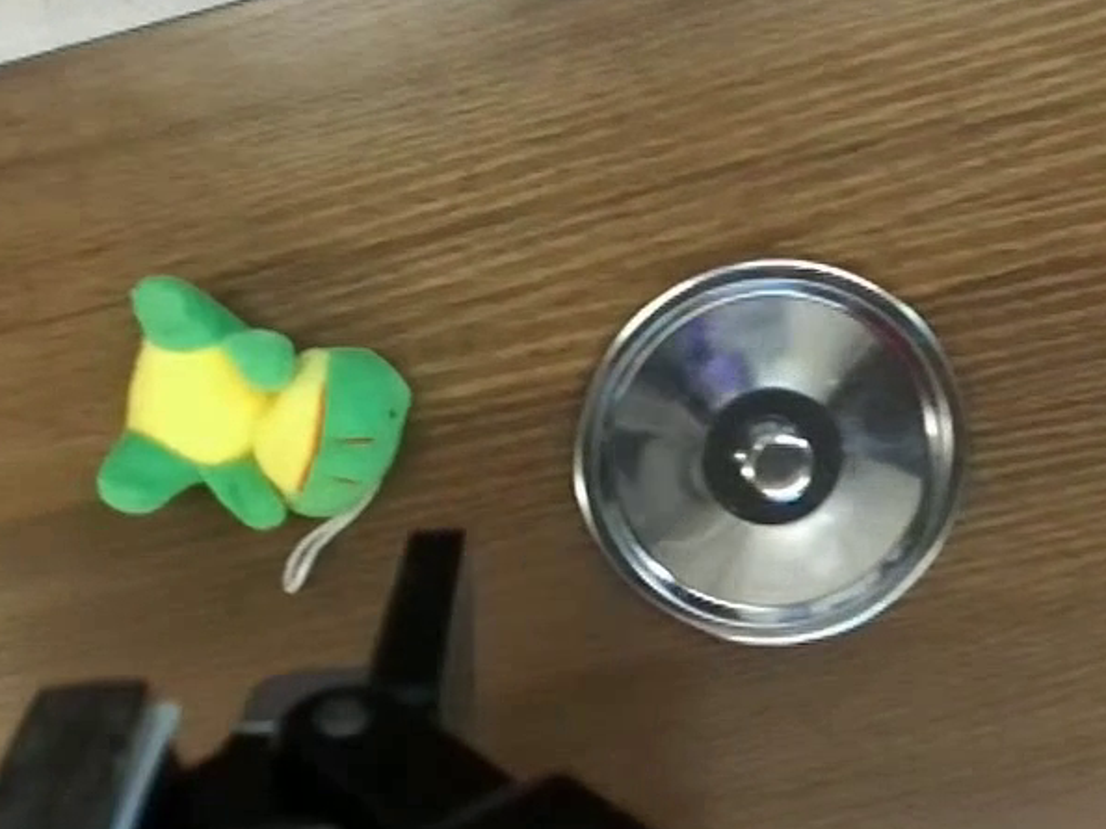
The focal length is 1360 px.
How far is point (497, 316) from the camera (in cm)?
32.8
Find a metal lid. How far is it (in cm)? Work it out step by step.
Location: (768, 443)
Endpoints: (577, 452), (960, 452)
Size in pixels = 960 - 577 = 383 px
Actual size ≈ 9.3 cm
Distance from the camera = focal length × actual size / size in pixels = 1360 × 9.3 / 383 = 33.0 cm
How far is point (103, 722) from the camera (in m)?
0.107
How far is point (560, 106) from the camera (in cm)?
31.7
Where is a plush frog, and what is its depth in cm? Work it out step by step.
Location: (264, 419)
Endpoints: (129, 391), (398, 441)
Size in pixels = √((398 - 129)² + (441 - 391)²) = 274 px
Actual size ≈ 5.9 cm
Distance from the camera = focal length × actual size / size in pixels = 1360 × 5.9 / 274 = 29.3 cm
